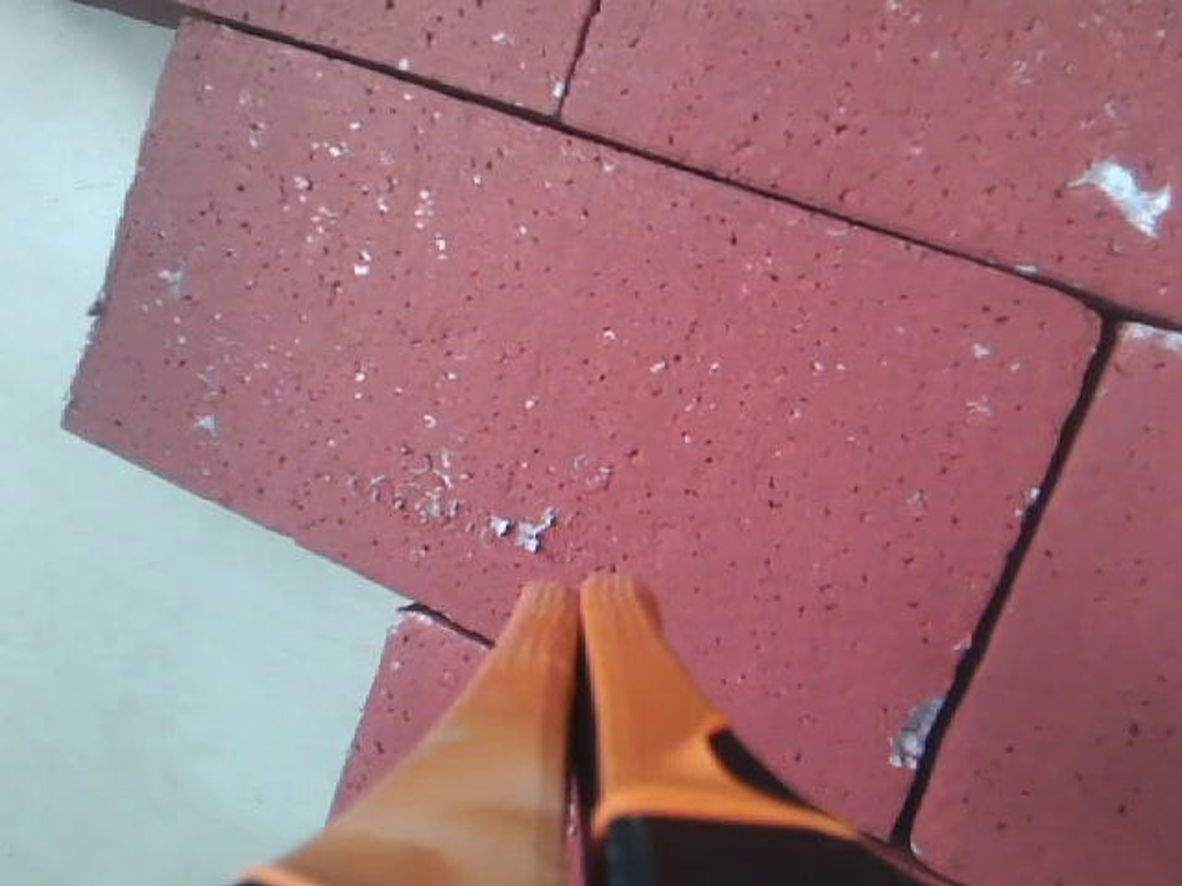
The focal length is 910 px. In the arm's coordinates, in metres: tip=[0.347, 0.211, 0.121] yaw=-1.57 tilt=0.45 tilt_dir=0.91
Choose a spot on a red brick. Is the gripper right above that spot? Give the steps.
Red brick: at (1057, 783)
Going straight down, the gripper lands at: (720, 520)
Gap right in the image ≈ 0.069 m
Gap up in the image ≈ -0.045 m
Image right, in the arm's axes = (cos(yaw), sin(yaw)) = (cos(-1.57), sin(-1.57)) = (0.001, -1.000)
Image up, in the arm's axes = (-sin(yaw), cos(yaw)) = (1.000, 0.001)
Move = gap right × image right + gap up × image up = 0.069 × (0.001, -1.000) + (-0.045) × (1.000, 0.001) = (-0.045, -0.069) m
Goal = tip + move = (0.347, 0.211) + (-0.045, -0.069) = (0.302, 0.142) m
Length of the move = √((-0.045)² + (-0.069)²) = 0.082 m
Lined up (within 0.02 m)? 0.082 ≥ 0.02, so no
